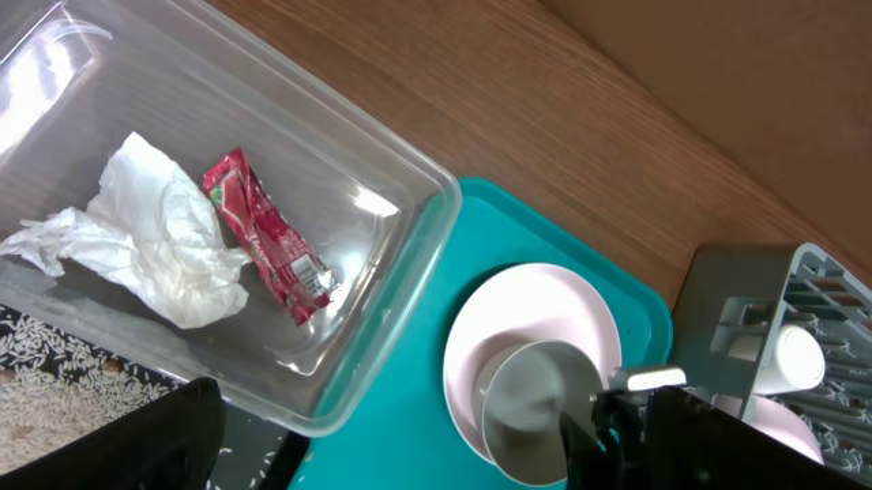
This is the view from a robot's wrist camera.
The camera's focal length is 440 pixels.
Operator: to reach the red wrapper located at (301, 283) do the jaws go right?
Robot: no
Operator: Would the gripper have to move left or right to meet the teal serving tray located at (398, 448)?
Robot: left
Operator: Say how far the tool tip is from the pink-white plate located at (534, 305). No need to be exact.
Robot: approximately 34 centimeters
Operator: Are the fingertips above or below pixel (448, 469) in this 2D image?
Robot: above
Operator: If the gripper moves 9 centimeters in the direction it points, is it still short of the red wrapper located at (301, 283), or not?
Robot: yes
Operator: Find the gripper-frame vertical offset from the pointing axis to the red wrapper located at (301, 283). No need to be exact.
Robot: down by 9 centimeters
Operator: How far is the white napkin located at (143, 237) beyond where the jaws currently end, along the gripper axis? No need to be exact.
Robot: approximately 19 centimeters
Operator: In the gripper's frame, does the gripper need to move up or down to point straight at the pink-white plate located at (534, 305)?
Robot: down
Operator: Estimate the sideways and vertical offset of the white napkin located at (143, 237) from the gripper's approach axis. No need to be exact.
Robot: left by 19 centimeters and down by 5 centimeters
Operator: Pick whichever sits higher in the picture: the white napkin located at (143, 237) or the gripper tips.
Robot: the white napkin located at (143, 237)
